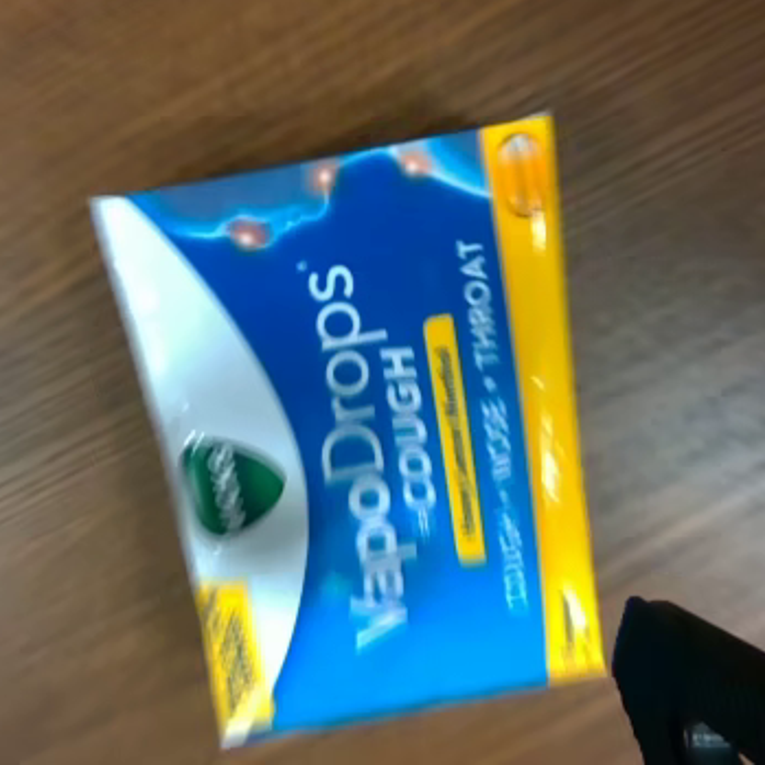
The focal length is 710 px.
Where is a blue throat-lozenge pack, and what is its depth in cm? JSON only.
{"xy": [340, 281], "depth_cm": 12.7}
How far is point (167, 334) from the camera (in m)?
0.127
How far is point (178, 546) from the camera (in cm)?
17.0
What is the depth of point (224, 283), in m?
0.126
